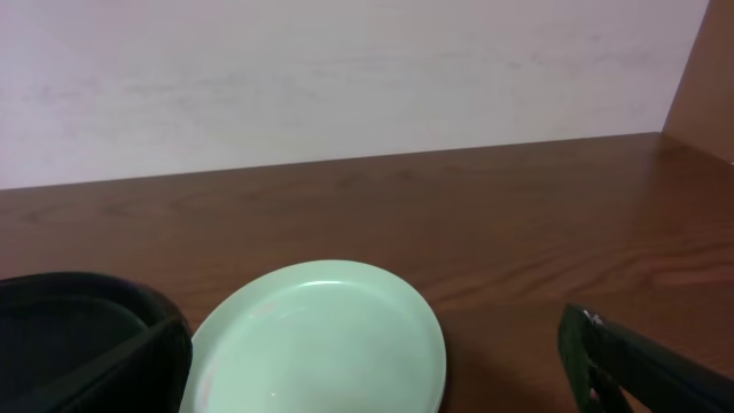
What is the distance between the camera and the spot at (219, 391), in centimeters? That's 26.4 cm.
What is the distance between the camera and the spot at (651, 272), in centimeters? That's 35.0 cm.
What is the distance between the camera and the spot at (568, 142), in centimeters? That's 62.0 cm.
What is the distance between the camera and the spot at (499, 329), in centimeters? That's 30.3 cm.
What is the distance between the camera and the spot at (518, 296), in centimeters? That's 33.3 cm.
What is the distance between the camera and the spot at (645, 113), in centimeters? That's 60.7 cm.
